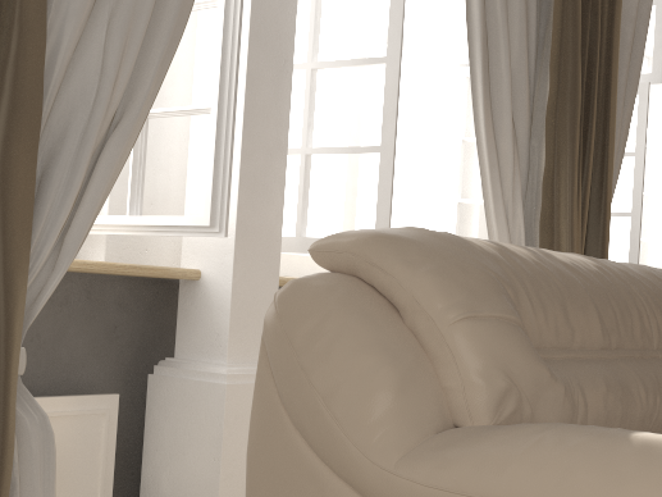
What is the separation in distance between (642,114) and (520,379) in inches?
129

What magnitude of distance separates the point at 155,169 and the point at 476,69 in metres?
1.03

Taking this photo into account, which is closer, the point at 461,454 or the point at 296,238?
the point at 461,454

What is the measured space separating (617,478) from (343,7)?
3070 millimetres

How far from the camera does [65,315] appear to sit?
3179 mm

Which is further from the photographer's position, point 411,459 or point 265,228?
point 265,228

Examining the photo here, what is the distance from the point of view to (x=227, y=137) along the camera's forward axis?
2839 mm

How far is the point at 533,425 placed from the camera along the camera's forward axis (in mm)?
1839

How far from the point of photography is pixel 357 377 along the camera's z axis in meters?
1.97

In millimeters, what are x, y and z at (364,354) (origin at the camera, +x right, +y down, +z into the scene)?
(59, 185, 1984)

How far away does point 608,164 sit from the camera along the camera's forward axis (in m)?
4.04

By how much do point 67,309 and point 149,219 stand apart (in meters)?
0.41

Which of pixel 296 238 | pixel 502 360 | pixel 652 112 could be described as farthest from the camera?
pixel 652 112

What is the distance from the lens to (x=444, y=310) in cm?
201

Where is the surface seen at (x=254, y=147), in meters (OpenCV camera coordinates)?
(-0.21, -0.28, 3.22)

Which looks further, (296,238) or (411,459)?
(296,238)

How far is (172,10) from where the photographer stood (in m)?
2.47

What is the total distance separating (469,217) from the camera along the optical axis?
16.4 feet

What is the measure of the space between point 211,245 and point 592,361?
127 centimetres

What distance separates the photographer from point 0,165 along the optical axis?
2059 millimetres

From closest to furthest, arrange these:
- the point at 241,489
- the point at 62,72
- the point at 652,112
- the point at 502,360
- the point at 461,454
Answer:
the point at 461,454, the point at 502,360, the point at 62,72, the point at 241,489, the point at 652,112

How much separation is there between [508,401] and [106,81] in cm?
102

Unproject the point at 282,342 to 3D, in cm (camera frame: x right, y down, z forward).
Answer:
(-9, 17, 209)
